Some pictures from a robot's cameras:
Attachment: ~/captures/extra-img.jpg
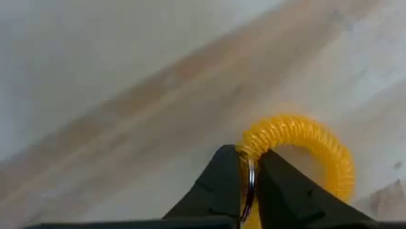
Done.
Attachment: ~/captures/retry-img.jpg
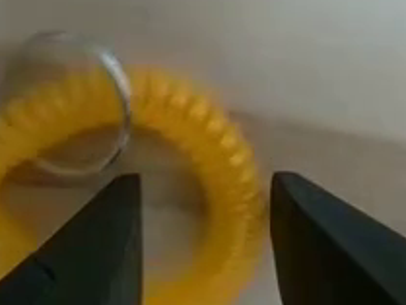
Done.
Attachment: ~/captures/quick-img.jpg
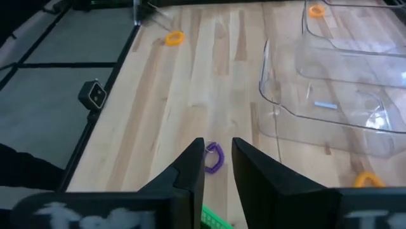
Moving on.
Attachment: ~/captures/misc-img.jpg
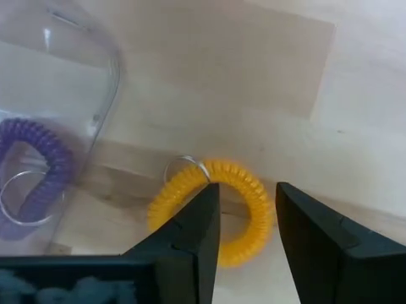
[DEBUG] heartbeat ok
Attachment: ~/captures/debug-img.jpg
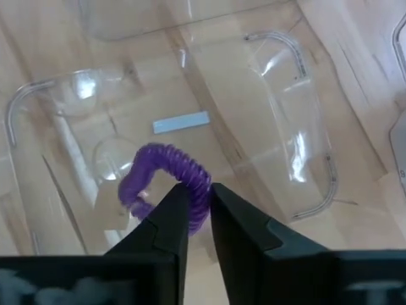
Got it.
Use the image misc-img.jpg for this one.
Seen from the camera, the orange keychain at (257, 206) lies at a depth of 0.123 meters.
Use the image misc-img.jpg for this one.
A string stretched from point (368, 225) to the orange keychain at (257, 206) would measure 0.054 meters.
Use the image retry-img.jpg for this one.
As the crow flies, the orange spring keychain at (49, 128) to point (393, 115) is 0.062 meters.
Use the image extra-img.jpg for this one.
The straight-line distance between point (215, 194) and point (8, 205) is 0.069 meters.
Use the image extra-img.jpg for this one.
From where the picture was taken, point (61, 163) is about 0.093 meters away.
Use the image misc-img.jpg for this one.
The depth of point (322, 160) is 0.124 meters.
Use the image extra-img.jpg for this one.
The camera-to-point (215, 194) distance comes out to 0.069 meters.
